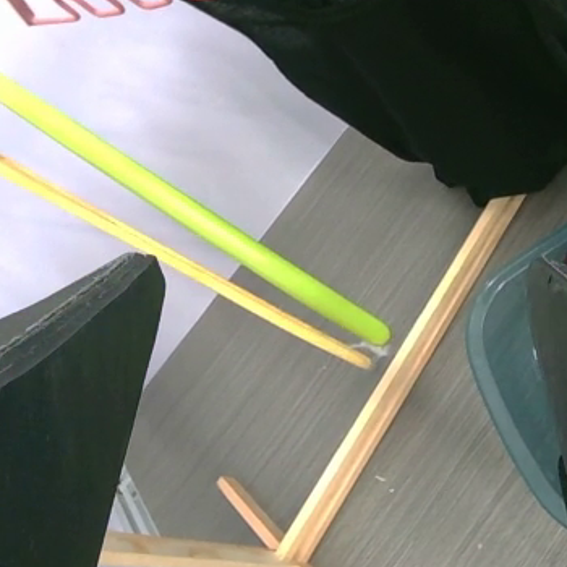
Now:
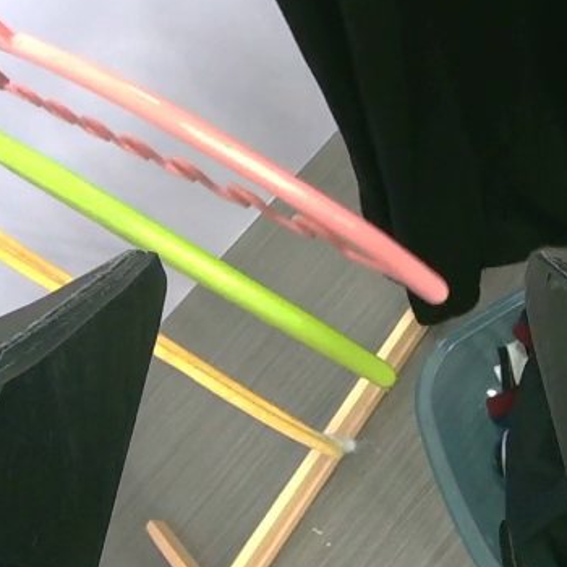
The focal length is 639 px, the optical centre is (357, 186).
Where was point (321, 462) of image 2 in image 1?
[380, 410]
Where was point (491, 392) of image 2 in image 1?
hidden
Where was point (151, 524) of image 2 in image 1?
[222, 480]
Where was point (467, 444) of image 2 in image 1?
[521, 382]
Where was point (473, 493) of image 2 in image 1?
[530, 429]
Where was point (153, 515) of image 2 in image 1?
[223, 472]
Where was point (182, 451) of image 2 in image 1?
[246, 410]
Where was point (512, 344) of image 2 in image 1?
hidden
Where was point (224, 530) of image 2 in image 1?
[291, 482]
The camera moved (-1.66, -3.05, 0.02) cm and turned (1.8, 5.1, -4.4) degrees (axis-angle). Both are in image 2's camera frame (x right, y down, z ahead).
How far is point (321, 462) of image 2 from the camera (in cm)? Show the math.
In image 1: (380, 410)
Lens distortion: small
Corrected for the turn = (380, 410) rotated by (-1.8, -5.1, 4.4) degrees = (305, 432)
Parallax in y = 432 - 462 = -30 px
Pixels from centre = 432 - 186 = 246 px
Depth = (focal length * move down - pixels from centre * move ahead) / parallax = (639 * (-3.05) - 246 * 0.02) / (-30) = (-1948.95 - 4.92) / (-30) = -1953.87 / (-30) = 65.1 cm
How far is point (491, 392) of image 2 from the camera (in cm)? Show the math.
In image 1: hidden, so can't triangulate
Depth by eye ≈ 58.0 cm
